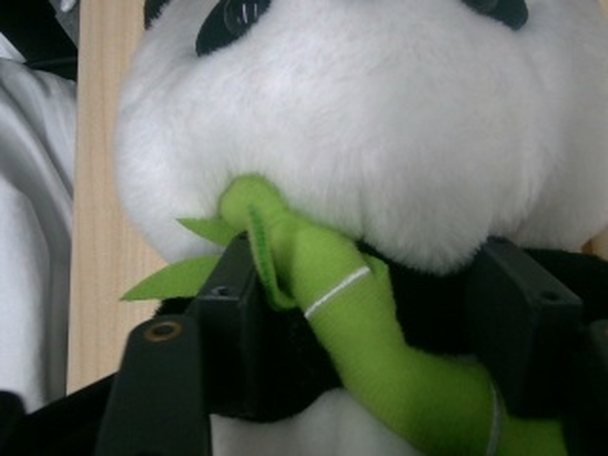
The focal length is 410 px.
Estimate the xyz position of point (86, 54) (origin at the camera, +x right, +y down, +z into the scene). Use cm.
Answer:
(-9.6, -7.7, 18.8)

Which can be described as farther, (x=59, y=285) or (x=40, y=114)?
(x=40, y=114)

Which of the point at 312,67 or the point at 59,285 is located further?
the point at 59,285

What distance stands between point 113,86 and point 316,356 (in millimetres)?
163

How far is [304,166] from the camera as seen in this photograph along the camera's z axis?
3.20 inches

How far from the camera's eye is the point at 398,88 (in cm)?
7.5

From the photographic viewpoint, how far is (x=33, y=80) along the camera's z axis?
0.293 meters

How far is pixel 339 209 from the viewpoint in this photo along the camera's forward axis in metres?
0.076

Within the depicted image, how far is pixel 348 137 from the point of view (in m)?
0.077

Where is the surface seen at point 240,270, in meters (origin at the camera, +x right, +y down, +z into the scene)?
(-0.011, 0.007, 0.072)

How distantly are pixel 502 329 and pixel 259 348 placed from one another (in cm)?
4.1

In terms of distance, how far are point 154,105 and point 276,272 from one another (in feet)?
0.163

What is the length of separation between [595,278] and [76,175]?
188mm

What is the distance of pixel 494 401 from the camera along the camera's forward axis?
0.068 meters

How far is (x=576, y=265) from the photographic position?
3.15 inches

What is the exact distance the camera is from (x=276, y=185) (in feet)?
0.260
